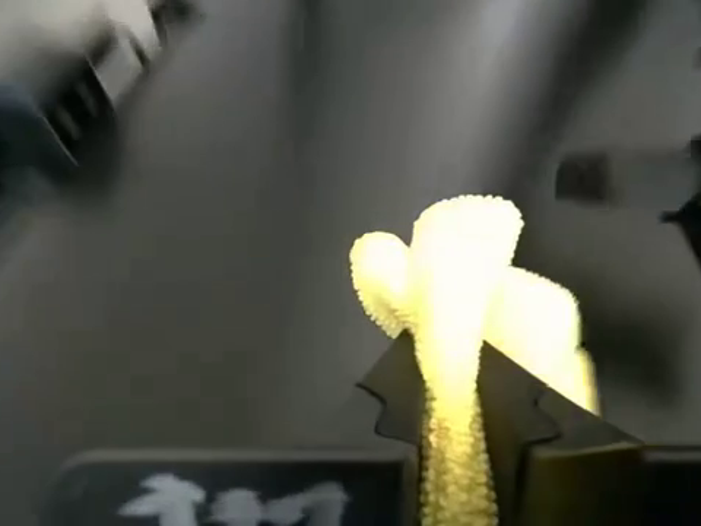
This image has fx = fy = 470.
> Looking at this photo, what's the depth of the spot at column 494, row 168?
Somewhere near 27.6 centimetres.
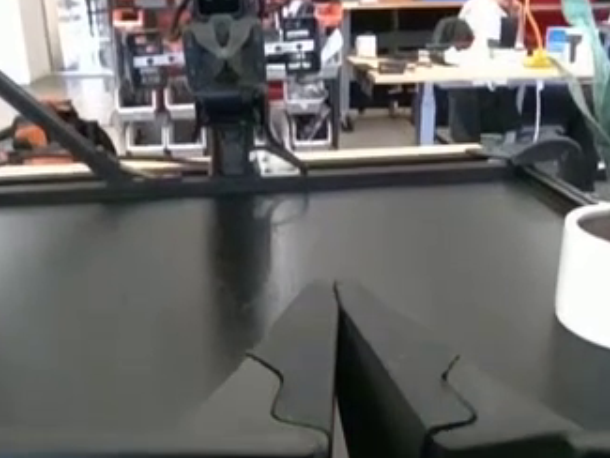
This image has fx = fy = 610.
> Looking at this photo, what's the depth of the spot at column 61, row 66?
Somewhere near 441.7 centimetres.
